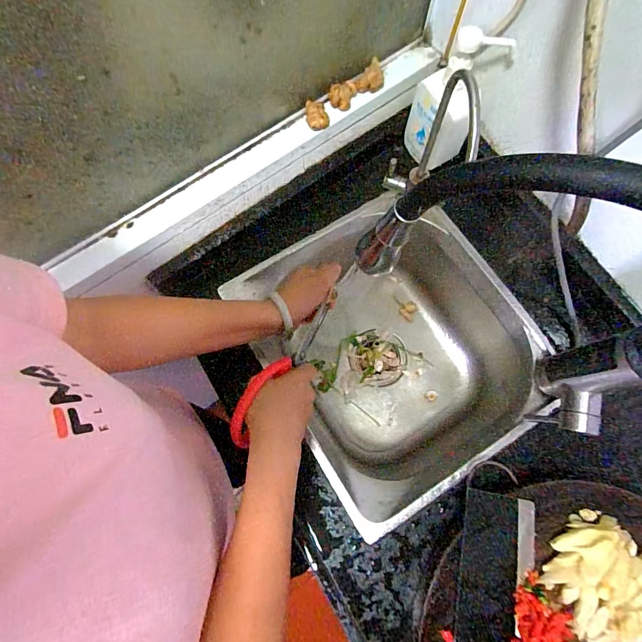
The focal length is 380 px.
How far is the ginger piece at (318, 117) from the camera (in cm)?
51.7
